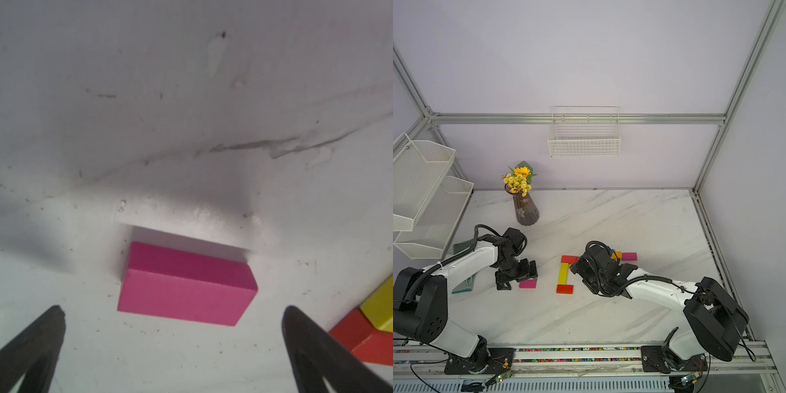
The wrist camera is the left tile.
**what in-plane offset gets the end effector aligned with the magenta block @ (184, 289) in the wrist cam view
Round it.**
0 cm right, 1 cm up.

